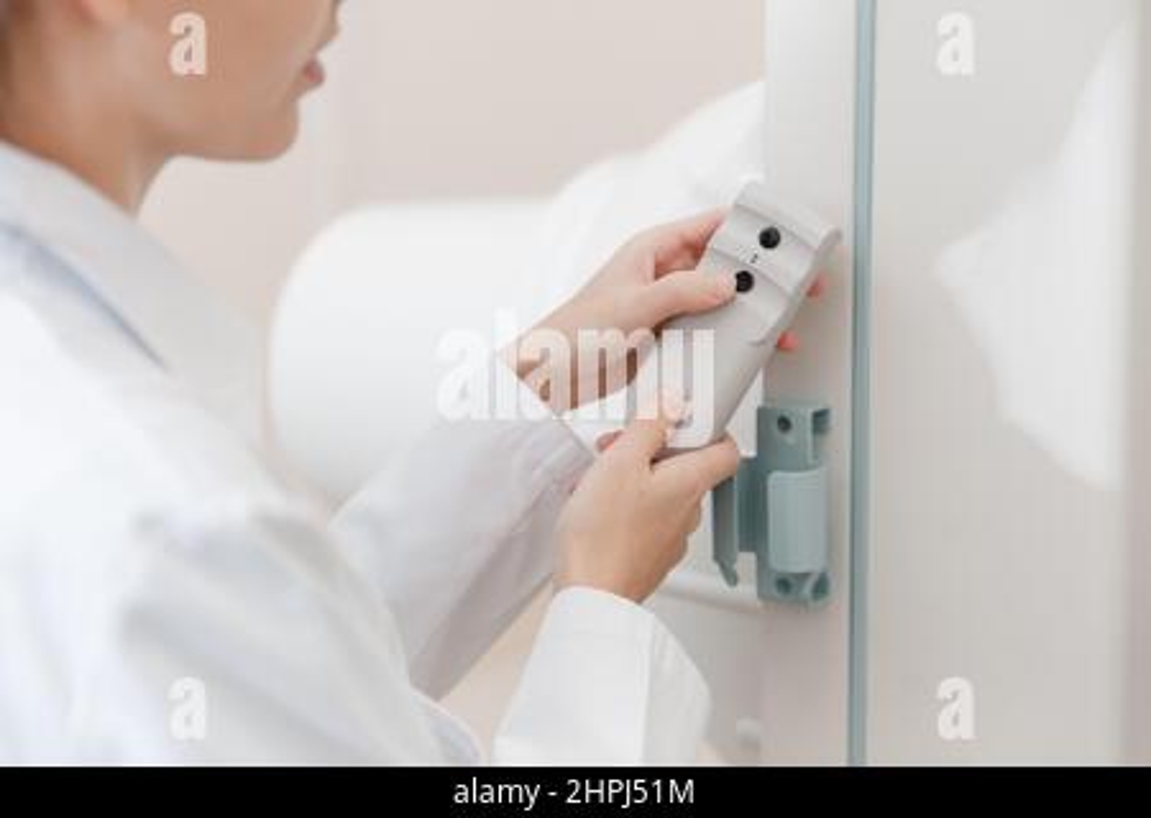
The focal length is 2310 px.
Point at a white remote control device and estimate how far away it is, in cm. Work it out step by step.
Location: (753, 315)
Edges: (679, 451), (791, 205)
Apparent size = √((791 - 679)² + (451 - 205)²) = 270 px
Real size ≈ 18.3 cm
Distance = focal length · real size / apparent size = 2310 · 18.3 / 270 = 156.6 cm
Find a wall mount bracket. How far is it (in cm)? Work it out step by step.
Location: (778, 507)
Edges: (771, 599), (789, 405)
Apparent size = √((789 - 771)² + (599 - 405)²) = 195 px
Real size ≈ 13.3 cm
Distance = focal length · real size / apparent size = 2310 · 13.3 / 195 = 157.6 cm
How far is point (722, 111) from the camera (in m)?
1.756
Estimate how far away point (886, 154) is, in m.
1.517
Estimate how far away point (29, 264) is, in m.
1.335
